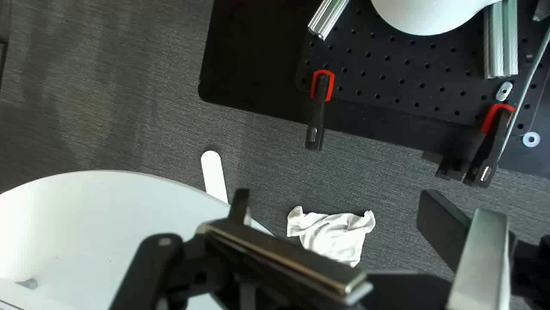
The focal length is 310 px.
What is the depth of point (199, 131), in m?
1.338
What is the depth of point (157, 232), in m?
0.562
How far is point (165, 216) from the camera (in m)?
0.555
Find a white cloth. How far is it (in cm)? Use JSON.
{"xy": [331, 234], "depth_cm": 124.7}
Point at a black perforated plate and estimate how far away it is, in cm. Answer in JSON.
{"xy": [413, 74], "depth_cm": 42.1}
